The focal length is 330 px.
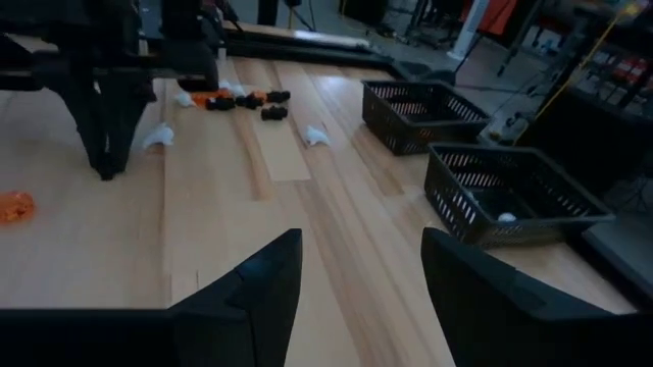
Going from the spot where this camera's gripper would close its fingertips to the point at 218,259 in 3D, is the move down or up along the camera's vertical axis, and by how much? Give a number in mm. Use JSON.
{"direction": "down", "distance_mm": 35}

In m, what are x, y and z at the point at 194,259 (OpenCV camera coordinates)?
(-0.096, 0.053, 0.234)

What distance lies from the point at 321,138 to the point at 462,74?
3.621 metres

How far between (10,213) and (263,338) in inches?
10.08

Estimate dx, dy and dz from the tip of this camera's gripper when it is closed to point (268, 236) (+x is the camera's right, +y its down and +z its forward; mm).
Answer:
(-60, 23, 157)

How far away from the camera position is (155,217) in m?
0.253

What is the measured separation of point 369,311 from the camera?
9.22 inches

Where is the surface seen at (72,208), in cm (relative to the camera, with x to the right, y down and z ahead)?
(-19.0, 1.8, 24.2)

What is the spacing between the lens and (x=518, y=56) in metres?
4.335

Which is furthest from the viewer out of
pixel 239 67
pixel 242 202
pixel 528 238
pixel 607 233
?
pixel 607 233

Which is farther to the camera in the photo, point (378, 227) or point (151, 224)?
point (378, 227)

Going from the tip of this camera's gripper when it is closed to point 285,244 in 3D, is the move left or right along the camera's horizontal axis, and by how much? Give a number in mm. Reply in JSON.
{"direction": "left", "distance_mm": 23}

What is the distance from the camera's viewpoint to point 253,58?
21.35 inches

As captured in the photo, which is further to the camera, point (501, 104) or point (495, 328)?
point (501, 104)

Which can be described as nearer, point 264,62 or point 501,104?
point 264,62

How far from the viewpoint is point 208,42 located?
0.501 meters

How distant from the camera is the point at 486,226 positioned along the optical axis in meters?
0.278

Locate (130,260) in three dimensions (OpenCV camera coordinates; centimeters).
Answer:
(-13.5, 5.1, 22.1)

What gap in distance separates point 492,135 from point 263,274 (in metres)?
2.807

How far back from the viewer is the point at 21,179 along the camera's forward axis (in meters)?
0.251

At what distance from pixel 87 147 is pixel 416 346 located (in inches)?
11.46

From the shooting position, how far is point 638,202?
2.210 m

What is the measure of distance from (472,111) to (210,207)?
36.8cm

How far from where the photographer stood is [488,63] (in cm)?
414.4

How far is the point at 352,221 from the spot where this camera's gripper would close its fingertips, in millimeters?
193

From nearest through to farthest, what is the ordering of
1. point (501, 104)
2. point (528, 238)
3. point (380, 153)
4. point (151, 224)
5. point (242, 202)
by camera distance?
point (151, 224), point (242, 202), point (528, 238), point (380, 153), point (501, 104)

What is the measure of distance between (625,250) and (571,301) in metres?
2.380
